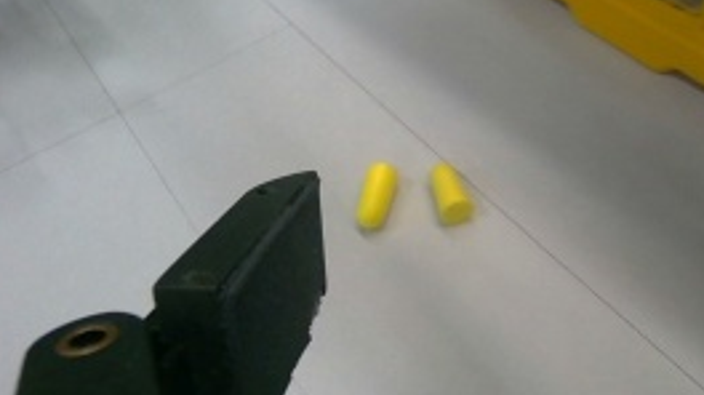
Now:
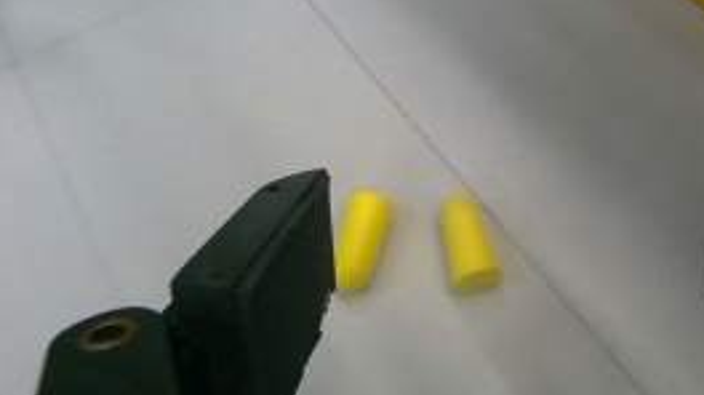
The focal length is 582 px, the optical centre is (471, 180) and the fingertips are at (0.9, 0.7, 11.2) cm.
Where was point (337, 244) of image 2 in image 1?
[354, 205]
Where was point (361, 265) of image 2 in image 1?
[377, 211]
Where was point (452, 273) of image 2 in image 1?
[439, 212]
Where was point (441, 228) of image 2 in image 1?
[429, 186]
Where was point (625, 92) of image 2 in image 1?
[554, 98]
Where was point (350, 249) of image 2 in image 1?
[369, 199]
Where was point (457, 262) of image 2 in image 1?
[442, 200]
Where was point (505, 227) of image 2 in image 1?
[474, 184]
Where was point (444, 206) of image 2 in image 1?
[431, 170]
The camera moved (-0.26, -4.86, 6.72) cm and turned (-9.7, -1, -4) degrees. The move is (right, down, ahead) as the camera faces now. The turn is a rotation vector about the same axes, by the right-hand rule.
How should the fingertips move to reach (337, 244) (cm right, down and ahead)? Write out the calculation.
Match in image 1: (354, 205)
Lens distortion: small
With the camera's turn undone = (354, 205) rotated by (9.7, 1, 4) degrees = (366, 98)
Disparity in y = 98 - 244 = -146 px
Pixels from centre = 98 - 180 = -82 px
Depth = (focal length * move down - pixels from centre * move ahead) / disparity = (582 * (-4.86) - (-82) * 6.72) / (-146) = (-2828.52 - (-551.04)) / (-146) = -2277.48 / (-146) = 15.6 cm
Right of the camera = (x - centre x) * depth / focal length = (337 - 471) * 15.6 / 582 = -3.6 cm
Down from the camera = (y - centre y) * depth / focal length = (244 - 180) * 15.6 / 582 = 1.7 cm
From the fingertips = (right, down, depth) - fingertips = (-3.6, 1.7, 15.6) - (0.9, 0.7, 11.2) = (-4.5, 1.0, 4.4) cm
Between the fingers? no
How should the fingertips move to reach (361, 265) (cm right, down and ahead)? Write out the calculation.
Match in image 1: (377, 211)
Lens distortion: small
With the camera's turn undone = (377, 211) rotated by (9.7, 1, 4) degrees = (388, 106)
Disparity in y = 106 - 265 = -159 px
Pixels from centre = 106 - 180 = -74 px
Depth = (focal length * move down - pixels from centre * move ahead) / disparity = (582 * (-4.86) - (-74) * 6.72) / (-159) = (-2828.52 - (-497.28)) / (-159) = -2331.24 / (-159) = 14.7 cm
Right of the camera = (x - centre x) * depth / focal length = (361 - 471) * 14.7 / 582 = -2.8 cm
Down from the camera = (y - centre y) * depth / focal length = (265 - 180) * 14.7 / 582 = 2.1 cm
From the fingertips = (right, down, depth) - fingertips = (-2.8, 2.1, 14.7) - (0.9, 0.7, 11.2) = (-3.7, 1.4, 3.5) cm
Between the fingers? no
